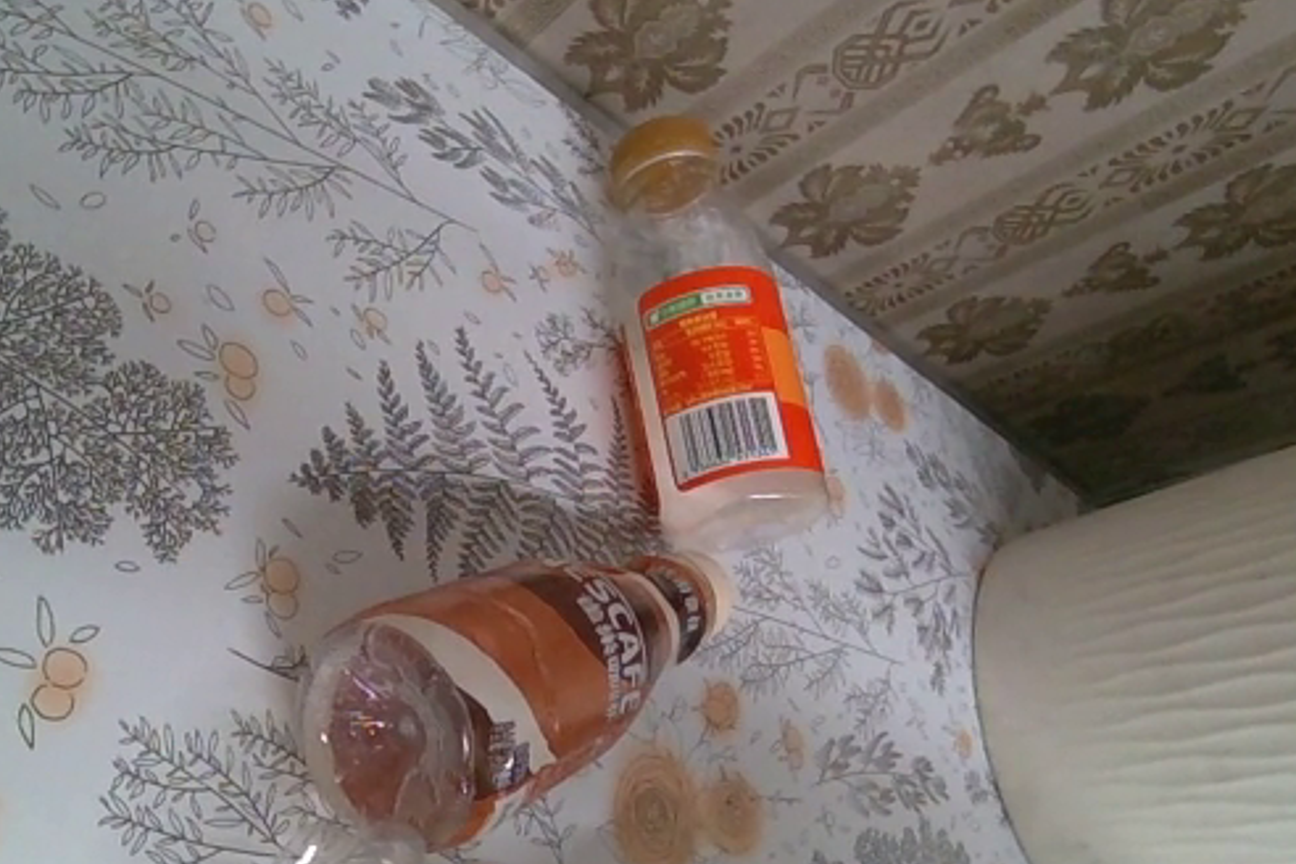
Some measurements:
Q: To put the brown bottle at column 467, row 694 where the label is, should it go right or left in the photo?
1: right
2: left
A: 1
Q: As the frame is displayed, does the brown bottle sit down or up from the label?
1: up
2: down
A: 2
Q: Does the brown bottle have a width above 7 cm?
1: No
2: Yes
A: 1
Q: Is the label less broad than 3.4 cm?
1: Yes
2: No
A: 2
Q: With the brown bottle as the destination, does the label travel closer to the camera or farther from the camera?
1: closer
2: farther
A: 1
